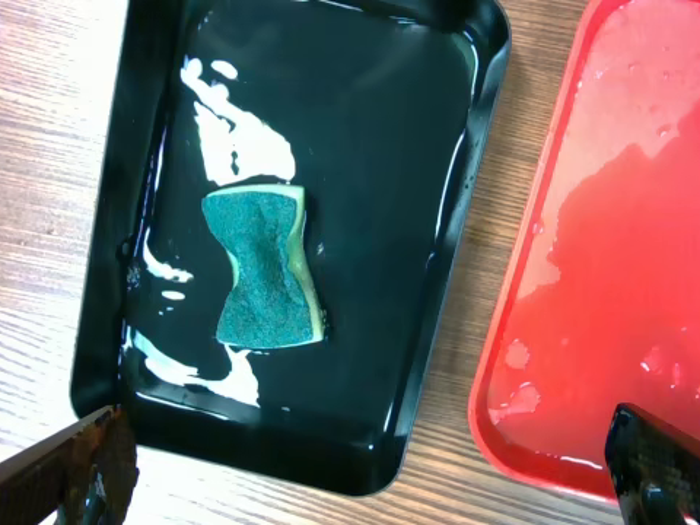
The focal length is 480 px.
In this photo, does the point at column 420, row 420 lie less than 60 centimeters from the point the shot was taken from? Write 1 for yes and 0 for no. 1
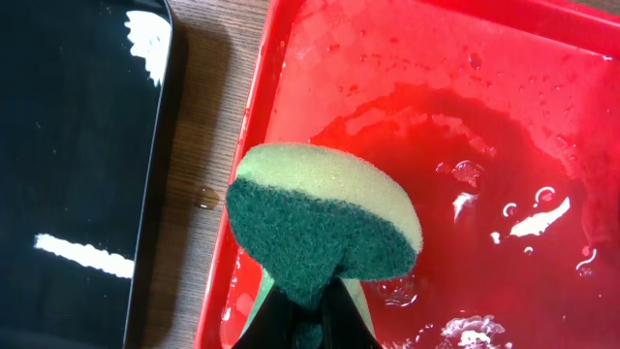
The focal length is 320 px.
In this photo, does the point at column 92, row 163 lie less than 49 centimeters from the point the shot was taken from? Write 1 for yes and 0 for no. 1
